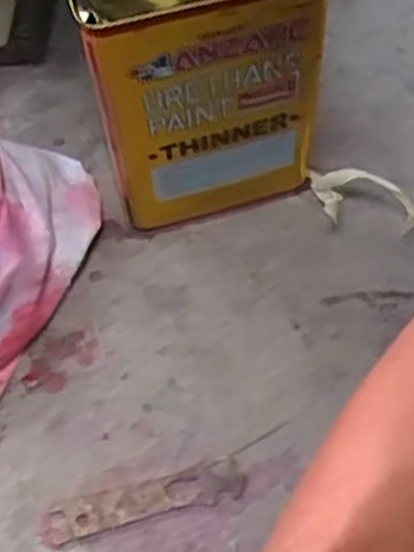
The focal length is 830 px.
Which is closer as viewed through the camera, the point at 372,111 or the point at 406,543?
the point at 406,543

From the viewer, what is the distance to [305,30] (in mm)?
549

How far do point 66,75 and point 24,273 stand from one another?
0.779 feet

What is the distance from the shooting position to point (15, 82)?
30.72 inches

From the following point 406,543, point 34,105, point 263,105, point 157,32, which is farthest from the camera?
point 34,105

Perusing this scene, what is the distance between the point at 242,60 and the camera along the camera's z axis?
55.7cm

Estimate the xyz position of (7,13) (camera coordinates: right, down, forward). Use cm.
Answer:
(-18.2, -24.0, 77.4)

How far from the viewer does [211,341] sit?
66.8 cm

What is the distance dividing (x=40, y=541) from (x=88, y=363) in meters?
0.137

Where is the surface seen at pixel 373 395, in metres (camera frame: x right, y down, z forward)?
(0.074, 0.053, 0.361)

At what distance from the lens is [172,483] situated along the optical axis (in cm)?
61.4

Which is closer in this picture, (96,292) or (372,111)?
(96,292)

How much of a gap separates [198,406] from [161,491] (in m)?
0.071

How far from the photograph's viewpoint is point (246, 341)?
66.8 centimetres

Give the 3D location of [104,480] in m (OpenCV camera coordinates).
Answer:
(-0.075, 0.151, 0.617)

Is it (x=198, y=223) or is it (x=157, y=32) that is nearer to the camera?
(x=157, y=32)

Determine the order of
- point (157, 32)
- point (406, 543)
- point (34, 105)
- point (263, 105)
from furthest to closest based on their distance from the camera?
point (34, 105), point (263, 105), point (157, 32), point (406, 543)

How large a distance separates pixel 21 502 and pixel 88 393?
0.093 metres

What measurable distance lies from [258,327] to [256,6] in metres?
0.264

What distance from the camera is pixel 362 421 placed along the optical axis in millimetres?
354

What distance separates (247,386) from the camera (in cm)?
65.1

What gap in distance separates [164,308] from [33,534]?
20.1 centimetres

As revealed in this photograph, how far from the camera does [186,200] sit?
68.4 cm
